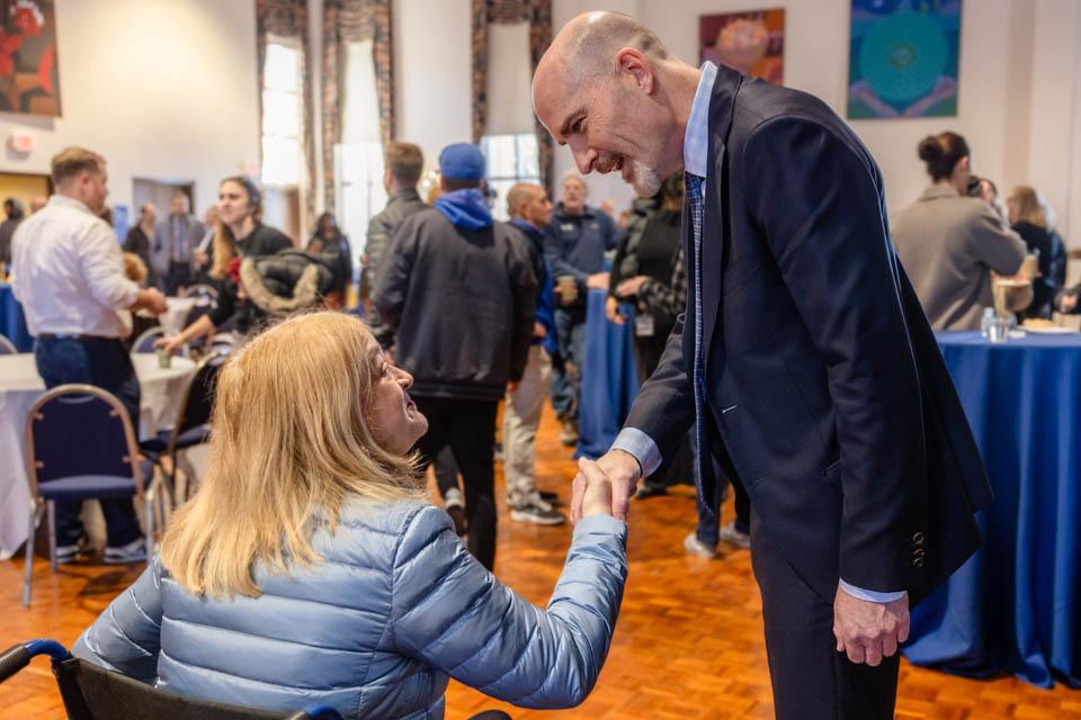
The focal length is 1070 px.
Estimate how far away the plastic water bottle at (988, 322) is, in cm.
318.0
